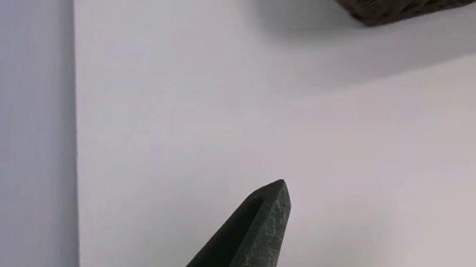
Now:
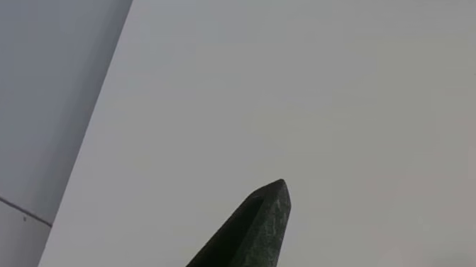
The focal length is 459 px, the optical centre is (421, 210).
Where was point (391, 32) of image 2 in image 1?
[334, 177]
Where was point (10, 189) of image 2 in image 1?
out of view
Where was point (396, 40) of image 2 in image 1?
[340, 187]
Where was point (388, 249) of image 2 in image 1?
out of view
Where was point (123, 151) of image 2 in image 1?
out of view
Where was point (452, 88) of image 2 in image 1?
[395, 242]
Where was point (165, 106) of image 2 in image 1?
out of view
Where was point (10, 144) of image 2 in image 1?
out of view
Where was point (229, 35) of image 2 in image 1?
[185, 185]
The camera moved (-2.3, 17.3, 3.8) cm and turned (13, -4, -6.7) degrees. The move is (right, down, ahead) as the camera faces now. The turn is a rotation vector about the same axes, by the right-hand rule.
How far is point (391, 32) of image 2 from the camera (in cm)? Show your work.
In image 1: (334, 177)
Lens distortion: small
With the camera's turn undone = (334, 177) rotated by (-13, 4, 6.7) degrees = (365, 273)
Parallax in y = 273 - 32 = 241 px
Pixels from centre = 273 - 210 = 63 px
Depth = (focal length * move down - pixels from centre * move ahead) / parallax = (459 * 17.3 - 63 * 3.8) / 241 = (7940.7 - 239.4) / 241 = 7701.3 / 241 = 32.0 cm
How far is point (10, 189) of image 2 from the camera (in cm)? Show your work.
In image 1: out of view, so can't triangulate
Depth by eye ≈ 25.8 cm
